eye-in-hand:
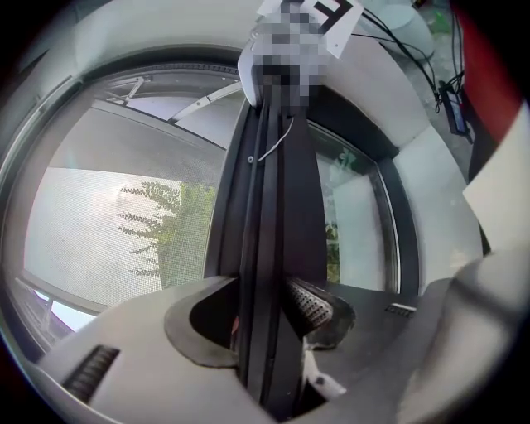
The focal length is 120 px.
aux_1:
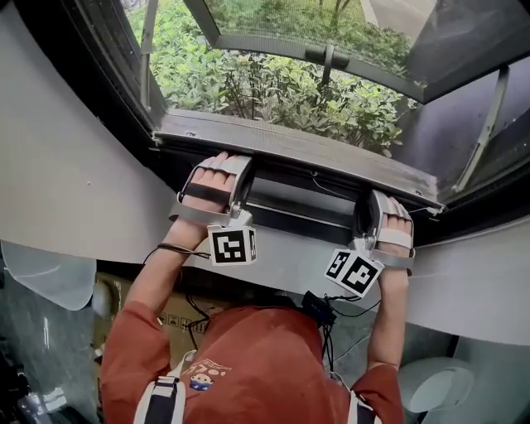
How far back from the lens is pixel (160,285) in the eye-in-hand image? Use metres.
0.294 m.
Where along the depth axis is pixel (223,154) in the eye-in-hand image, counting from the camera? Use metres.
0.520 m.
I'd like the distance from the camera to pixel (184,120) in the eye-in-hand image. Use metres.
0.365 m.
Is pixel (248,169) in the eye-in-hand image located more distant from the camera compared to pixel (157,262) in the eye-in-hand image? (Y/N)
N.
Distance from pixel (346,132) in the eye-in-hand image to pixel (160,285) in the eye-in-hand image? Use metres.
0.846 m.
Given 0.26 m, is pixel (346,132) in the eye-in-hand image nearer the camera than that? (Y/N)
N.
